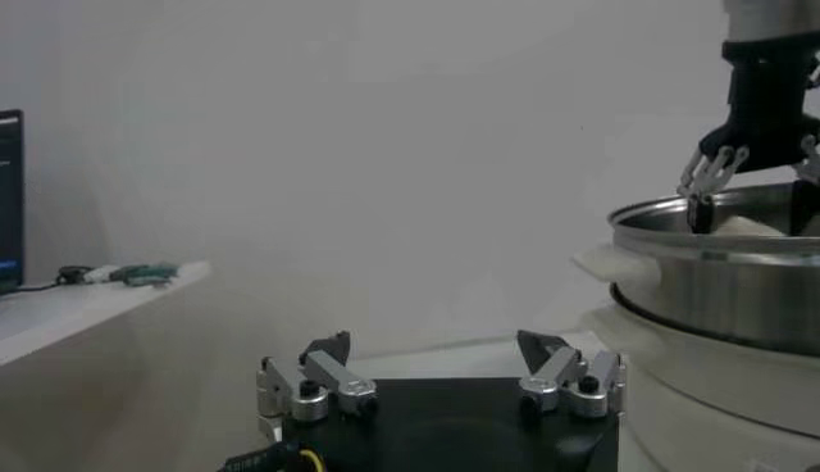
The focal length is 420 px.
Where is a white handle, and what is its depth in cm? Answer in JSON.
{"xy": [613, 264], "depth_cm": 33.7}
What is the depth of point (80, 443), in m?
0.78
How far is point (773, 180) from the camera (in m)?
0.65
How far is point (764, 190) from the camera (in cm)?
45.4
